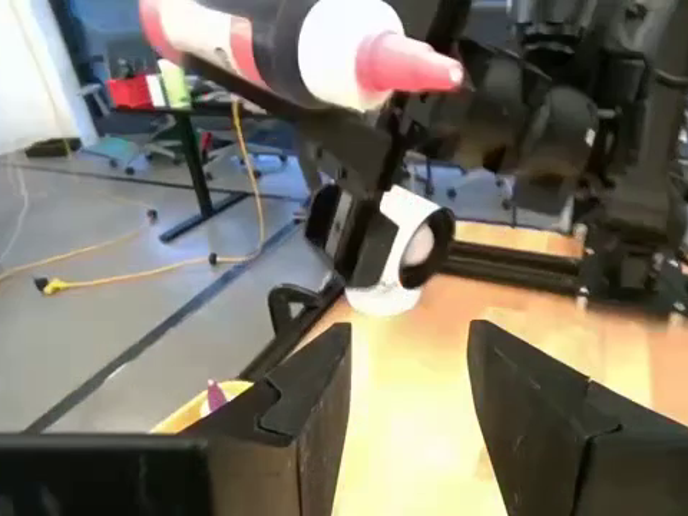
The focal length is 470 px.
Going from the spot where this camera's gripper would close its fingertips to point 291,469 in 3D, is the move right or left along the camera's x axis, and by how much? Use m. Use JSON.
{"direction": "left", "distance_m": 0.023}

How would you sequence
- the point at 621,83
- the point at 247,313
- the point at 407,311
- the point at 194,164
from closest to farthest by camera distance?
the point at 621,83 < the point at 407,311 < the point at 247,313 < the point at 194,164

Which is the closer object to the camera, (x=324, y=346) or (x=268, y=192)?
(x=324, y=346)

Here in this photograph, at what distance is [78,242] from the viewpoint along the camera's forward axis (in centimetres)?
313.7

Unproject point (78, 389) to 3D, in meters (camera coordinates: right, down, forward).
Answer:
(-1.038, 0.515, 1.863)

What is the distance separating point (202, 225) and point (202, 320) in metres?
1.166

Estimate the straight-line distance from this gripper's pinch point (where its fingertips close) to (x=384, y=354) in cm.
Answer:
45.5

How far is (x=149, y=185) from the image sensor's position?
13.301 feet

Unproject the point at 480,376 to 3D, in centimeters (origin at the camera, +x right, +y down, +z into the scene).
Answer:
(2.8, 2.4, 9.4)

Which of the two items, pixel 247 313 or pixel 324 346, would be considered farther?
pixel 247 313

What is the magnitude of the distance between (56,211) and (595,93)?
4.147 meters

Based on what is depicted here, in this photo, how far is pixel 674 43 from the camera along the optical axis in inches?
11.69

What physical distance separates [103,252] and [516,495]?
128.76 inches

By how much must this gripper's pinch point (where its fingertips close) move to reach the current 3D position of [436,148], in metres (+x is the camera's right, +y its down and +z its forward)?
(0.024, -0.068, 0.093)

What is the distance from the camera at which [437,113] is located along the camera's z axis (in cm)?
18.9

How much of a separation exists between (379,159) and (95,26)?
5.429m

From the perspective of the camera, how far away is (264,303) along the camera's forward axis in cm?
225.9

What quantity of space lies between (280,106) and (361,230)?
7.9 centimetres

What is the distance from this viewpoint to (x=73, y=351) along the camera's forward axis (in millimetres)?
2084

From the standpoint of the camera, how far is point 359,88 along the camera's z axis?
0.127 metres

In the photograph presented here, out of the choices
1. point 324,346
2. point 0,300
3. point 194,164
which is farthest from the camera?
point 194,164

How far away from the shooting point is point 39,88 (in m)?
4.548

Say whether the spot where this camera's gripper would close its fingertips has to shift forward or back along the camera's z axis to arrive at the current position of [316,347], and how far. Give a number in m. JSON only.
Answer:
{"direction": "back", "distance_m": 0.020}

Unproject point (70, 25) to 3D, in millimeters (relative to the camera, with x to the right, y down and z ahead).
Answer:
(-2629, -2249, 4628)

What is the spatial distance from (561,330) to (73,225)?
359.4 centimetres

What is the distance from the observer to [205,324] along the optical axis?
2.153m

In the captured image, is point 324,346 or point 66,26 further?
point 66,26
